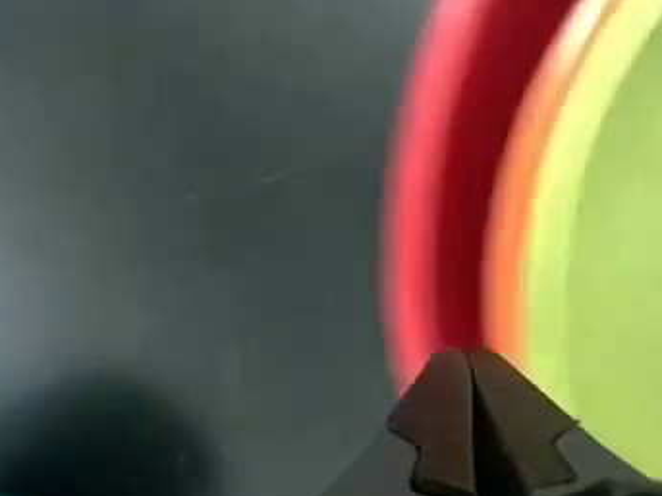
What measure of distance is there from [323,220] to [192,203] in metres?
0.05

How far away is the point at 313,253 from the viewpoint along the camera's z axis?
0.21m

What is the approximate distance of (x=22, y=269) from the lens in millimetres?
235

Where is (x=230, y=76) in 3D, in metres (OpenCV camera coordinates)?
(-0.033, -0.057, 0.214)

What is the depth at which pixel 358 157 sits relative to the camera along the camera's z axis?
207 mm

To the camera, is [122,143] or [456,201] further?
[122,143]

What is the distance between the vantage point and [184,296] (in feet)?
0.73

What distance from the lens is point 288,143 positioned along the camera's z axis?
21.2 centimetres

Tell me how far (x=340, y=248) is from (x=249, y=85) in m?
0.06

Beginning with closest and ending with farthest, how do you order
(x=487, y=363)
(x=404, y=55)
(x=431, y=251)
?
(x=487, y=363) < (x=431, y=251) < (x=404, y=55)

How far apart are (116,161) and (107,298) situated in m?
0.05

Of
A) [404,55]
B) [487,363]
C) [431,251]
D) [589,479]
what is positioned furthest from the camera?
[404,55]

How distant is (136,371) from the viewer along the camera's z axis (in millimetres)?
229

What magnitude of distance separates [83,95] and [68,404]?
11.1 cm

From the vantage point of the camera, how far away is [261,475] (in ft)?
0.73

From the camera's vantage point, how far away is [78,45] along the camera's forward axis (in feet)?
0.74

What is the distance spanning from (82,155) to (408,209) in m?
0.14

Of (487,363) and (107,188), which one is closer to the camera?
(487,363)

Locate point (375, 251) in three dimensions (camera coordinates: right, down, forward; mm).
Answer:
(15, 1, 208)

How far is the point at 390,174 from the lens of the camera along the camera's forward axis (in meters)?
0.20

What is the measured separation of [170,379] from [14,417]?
0.06m

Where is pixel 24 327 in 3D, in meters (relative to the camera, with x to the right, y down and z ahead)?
(-0.111, 0.029, 0.236)

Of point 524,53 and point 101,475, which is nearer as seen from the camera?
point 524,53
